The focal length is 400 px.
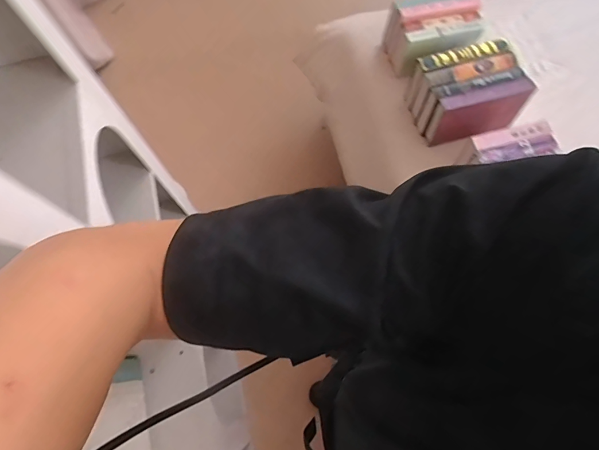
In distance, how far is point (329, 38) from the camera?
1468 millimetres

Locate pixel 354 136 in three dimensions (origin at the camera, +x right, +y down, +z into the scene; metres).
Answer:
(0.190, -0.308, 1.389)

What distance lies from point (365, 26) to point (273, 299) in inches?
57.45

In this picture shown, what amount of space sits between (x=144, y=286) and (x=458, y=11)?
1394mm

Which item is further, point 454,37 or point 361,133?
point 361,133

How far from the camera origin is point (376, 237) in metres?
0.177

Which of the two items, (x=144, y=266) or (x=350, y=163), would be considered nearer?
(x=144, y=266)

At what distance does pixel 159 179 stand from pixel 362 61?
0.836m

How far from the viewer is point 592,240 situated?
0.169 m

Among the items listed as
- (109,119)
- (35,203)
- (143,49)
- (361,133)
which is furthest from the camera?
(143,49)

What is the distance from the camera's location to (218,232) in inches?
7.58

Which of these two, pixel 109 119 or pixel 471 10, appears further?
pixel 471 10

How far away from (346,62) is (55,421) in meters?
1.511

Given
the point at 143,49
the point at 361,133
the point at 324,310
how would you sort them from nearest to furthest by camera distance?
the point at 324,310 < the point at 361,133 < the point at 143,49

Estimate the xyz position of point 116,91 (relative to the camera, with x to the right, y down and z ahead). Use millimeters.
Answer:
(-1002, -729, 2185)

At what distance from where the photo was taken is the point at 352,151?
1.350 metres

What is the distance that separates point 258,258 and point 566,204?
0.137m

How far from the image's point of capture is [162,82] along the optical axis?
87.14 inches

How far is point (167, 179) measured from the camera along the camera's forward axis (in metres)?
1.175

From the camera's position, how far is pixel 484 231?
0.571 feet

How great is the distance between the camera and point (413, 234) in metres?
0.178

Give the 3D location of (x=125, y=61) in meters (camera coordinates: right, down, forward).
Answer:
(-0.911, -0.859, 2.098)

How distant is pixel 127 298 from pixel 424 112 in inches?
47.84
